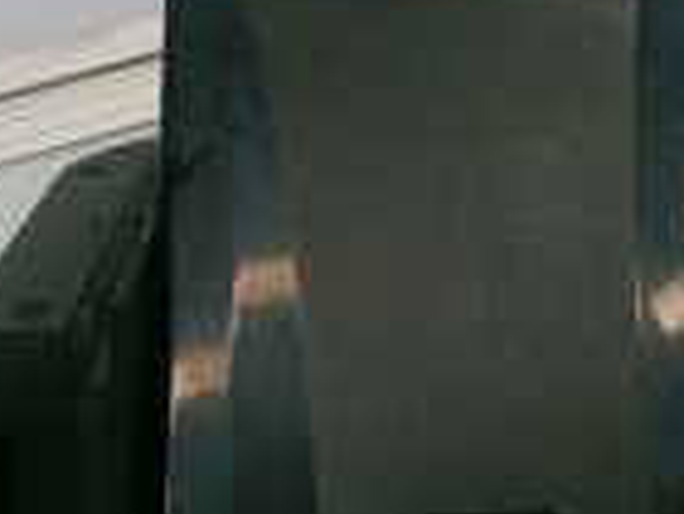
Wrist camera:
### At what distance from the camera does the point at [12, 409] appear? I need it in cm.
~6 cm

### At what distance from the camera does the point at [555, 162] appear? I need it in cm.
~8 cm

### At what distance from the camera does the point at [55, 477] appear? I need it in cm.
~6 cm

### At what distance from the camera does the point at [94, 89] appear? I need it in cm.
~15 cm

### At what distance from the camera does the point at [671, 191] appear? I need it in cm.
~8 cm

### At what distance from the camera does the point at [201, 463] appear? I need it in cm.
~7 cm

